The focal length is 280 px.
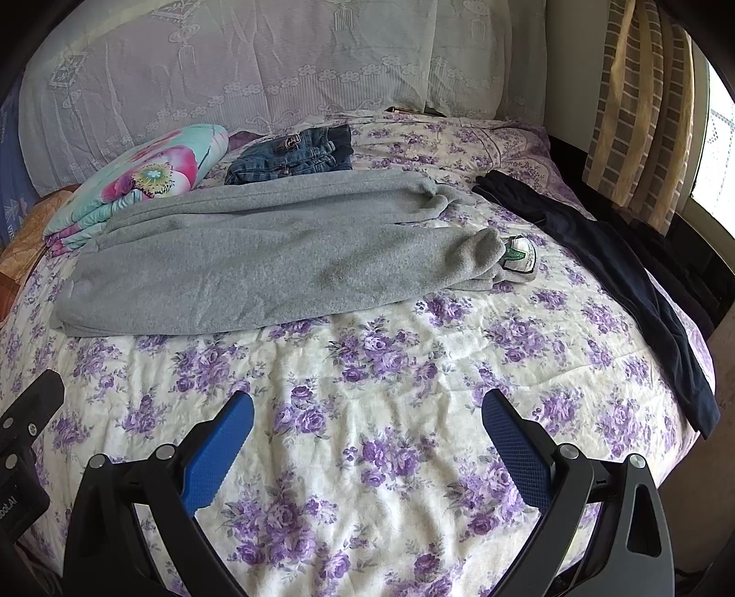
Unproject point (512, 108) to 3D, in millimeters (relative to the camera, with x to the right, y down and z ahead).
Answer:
(473, -675, 661)

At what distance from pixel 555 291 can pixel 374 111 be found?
65.7 centimetres

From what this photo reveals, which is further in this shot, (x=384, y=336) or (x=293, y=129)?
(x=293, y=129)

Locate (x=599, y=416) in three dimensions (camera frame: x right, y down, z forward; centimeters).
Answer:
(22.5, 10.2, 19.4)

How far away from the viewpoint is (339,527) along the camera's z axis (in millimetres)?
142

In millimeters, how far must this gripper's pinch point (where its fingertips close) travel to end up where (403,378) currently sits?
105

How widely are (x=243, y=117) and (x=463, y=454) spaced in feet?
3.017

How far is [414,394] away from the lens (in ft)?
0.716

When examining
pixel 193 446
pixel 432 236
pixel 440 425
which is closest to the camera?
pixel 193 446

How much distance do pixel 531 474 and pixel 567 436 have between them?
18.5 centimetres

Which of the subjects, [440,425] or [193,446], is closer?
[193,446]

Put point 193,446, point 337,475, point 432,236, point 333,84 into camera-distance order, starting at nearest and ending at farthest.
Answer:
1. point 193,446
2. point 337,475
3. point 432,236
4. point 333,84

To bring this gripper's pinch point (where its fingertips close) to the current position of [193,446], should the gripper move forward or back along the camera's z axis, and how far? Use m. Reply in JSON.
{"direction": "back", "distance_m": 0.063}

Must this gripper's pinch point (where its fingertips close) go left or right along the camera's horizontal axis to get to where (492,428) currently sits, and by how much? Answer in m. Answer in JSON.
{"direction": "right", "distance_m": 0.048}

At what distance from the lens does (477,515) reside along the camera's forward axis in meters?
0.146

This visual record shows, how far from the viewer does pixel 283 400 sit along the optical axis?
8.11 inches

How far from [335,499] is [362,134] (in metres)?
0.739

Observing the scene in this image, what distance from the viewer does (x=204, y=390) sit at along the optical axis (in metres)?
0.215

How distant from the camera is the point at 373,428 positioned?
0.198m

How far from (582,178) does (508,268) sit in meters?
0.562

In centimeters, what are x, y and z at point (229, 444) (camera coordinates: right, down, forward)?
(-4.9, 4.6, 8.3)

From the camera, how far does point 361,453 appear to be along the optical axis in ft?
0.598

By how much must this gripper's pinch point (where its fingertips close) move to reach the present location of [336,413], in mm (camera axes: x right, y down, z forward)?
(-26, 40, 76)

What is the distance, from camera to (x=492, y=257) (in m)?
0.284

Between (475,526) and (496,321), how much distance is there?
8.28 inches

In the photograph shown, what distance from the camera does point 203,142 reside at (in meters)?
0.518

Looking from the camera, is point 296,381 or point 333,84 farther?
point 333,84
